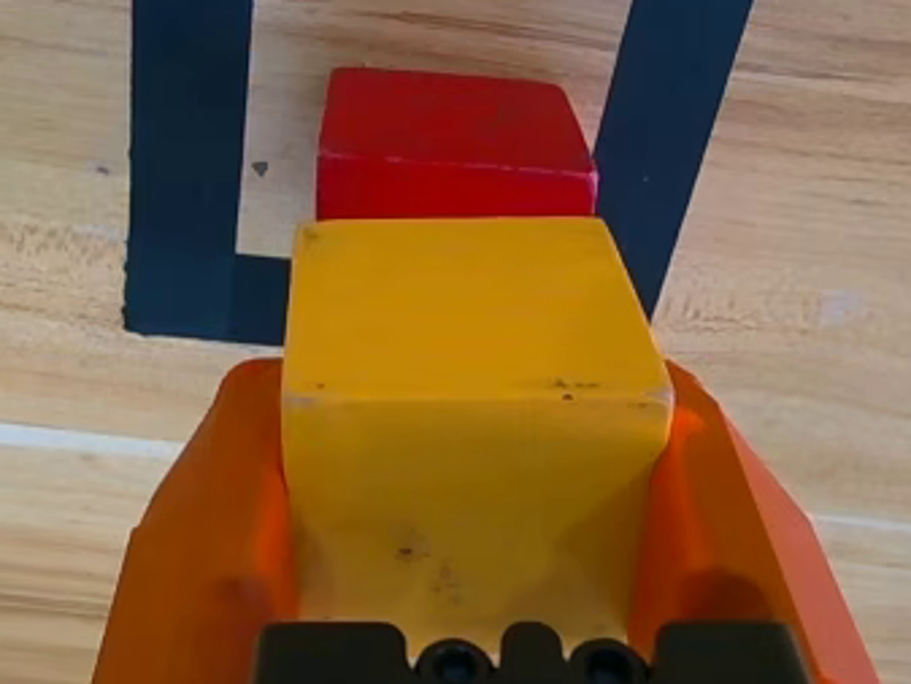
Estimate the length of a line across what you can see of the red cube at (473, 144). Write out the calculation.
True size ≈ 4.0 cm
Endpoints: (320, 144), (585, 144)
Size in the image = 585 − 320 = 265 px
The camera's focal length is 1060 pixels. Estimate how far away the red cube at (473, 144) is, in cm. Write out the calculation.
Distance from the camera = focal length × true size / size in the image = 1060 × 4.0 / 265 = 16.0 cm
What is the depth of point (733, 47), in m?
0.179
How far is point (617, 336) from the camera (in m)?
0.124
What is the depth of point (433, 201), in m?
0.149
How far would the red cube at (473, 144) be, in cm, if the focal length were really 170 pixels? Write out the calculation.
Distance from the camera = focal length × true size / size in the image = 170 × 4.0 / 265 = 2.6 cm
